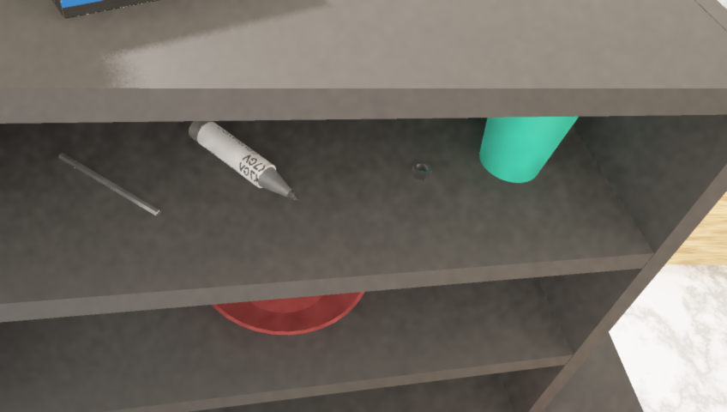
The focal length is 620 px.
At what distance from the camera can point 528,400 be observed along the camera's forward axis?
0.632 m

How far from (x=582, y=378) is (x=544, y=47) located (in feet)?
1.692

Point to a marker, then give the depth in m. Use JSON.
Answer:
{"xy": [239, 157], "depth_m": 0.422}

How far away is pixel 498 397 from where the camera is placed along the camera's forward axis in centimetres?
67.3

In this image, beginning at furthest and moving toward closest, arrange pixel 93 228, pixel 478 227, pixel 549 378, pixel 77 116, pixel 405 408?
pixel 405 408 → pixel 549 378 → pixel 478 227 → pixel 93 228 → pixel 77 116

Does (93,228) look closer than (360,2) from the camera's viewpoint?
No

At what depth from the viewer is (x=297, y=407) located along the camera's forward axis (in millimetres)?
630

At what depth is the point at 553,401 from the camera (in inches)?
27.58

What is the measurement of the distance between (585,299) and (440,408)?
21.3 centimetres

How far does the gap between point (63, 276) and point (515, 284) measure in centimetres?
39.9

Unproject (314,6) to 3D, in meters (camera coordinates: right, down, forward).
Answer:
(-0.026, -0.103, 0.321)

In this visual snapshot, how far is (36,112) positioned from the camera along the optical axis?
0.835ft

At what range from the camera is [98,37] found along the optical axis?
0.901 ft

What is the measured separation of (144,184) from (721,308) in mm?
1781

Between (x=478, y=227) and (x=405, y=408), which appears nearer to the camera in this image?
(x=478, y=227)

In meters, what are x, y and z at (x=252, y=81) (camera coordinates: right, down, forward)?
(-0.048, -0.054, 0.270)

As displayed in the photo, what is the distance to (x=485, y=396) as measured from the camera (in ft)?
2.201

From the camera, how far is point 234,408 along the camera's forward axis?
61.9cm
